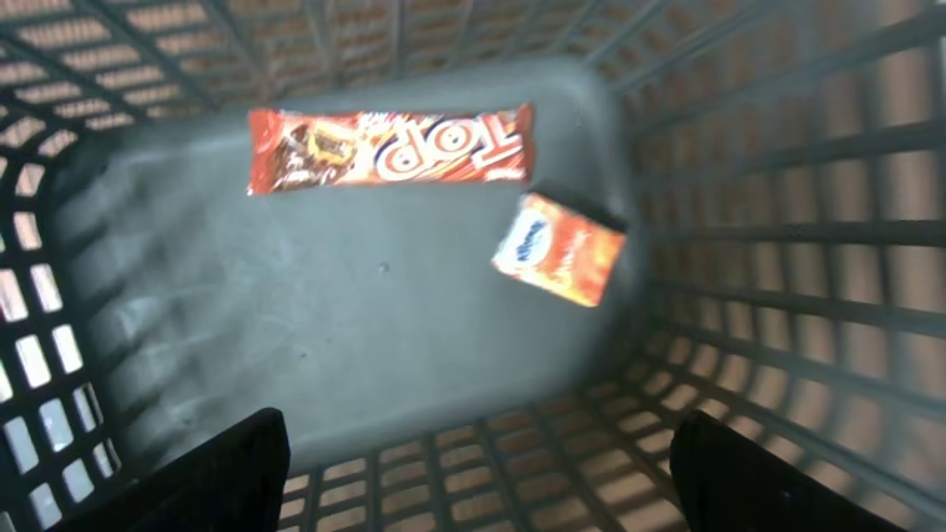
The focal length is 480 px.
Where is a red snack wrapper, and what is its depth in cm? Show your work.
Location: (359, 148)
Edges: (252, 152), (530, 147)
Size in pixels = sqrt((530 - 252)^2 + (152 - 147)^2) = 278 px
True size: about 17.3 cm
Distance = focal length * true size / size in pixels = 480 * 17.3 / 278 = 29.9 cm
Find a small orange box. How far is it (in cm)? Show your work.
Location: (559, 250)
Edges: (511, 229), (609, 274)
Size in pixels = sqrt((609 - 511)^2 + (274 - 229)^2) = 108 px
True size: about 7.2 cm
Distance = focal length * true size / size in pixels = 480 * 7.2 / 108 = 32.0 cm
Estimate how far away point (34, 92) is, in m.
0.21
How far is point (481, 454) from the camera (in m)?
0.29
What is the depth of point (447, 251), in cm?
32.4
